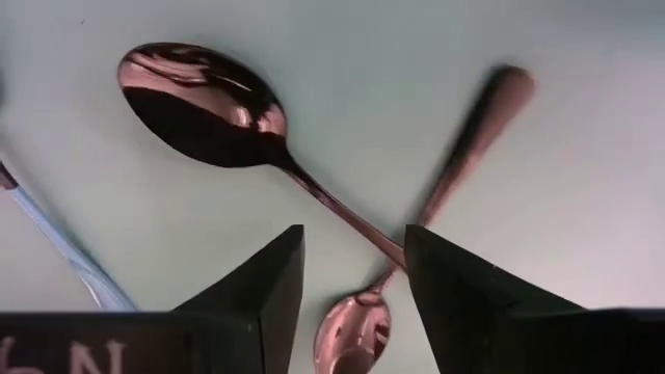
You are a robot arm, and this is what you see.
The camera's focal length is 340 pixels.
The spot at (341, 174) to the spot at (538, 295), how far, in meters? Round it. 0.09 meters
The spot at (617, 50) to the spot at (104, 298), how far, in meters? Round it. 0.24 meters
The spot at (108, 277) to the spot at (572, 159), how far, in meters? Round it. 0.21 meters
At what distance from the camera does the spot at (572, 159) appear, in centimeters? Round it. 15 centimeters
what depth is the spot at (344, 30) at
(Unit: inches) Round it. 5 inches
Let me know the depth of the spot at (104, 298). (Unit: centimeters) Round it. 16 centimeters
